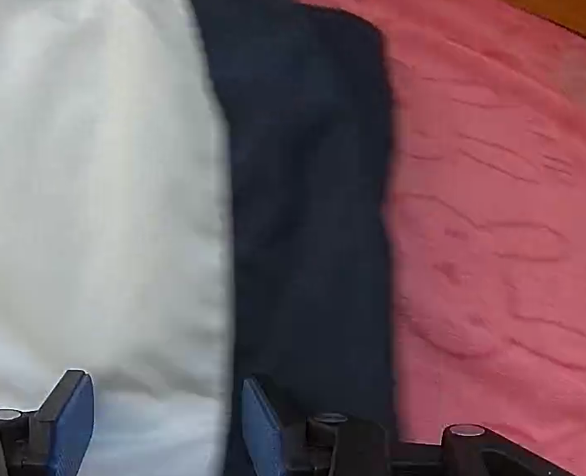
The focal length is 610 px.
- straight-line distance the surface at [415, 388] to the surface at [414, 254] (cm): 6.2
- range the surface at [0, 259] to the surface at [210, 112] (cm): 9.0
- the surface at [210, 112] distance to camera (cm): 21.2
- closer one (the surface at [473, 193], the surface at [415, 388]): surface at [415, 388]
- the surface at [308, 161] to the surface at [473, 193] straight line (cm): 11.1
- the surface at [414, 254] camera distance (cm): 25.7
